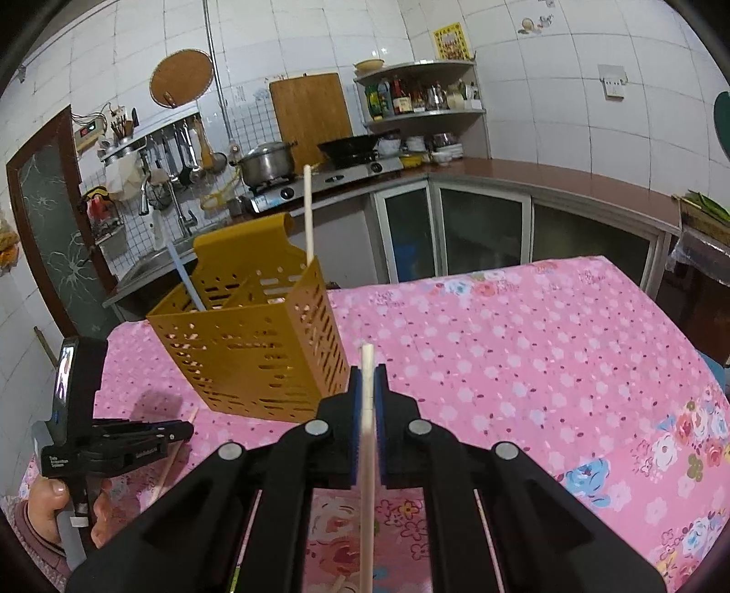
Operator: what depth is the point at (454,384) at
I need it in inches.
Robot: 9.4 inches.
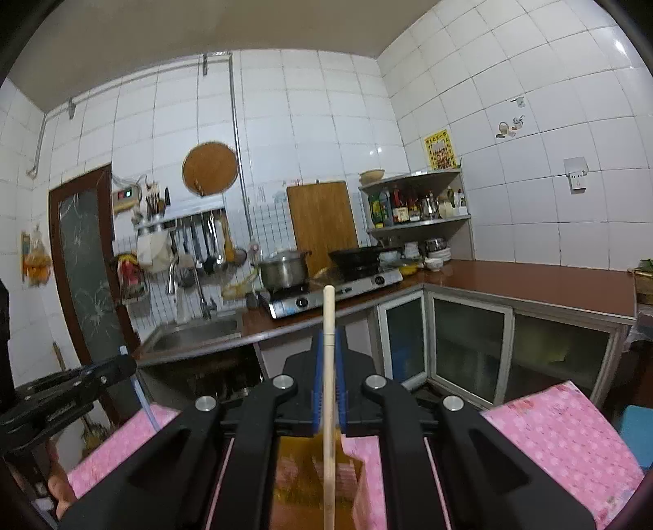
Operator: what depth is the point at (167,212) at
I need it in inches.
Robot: 49.2 inches.
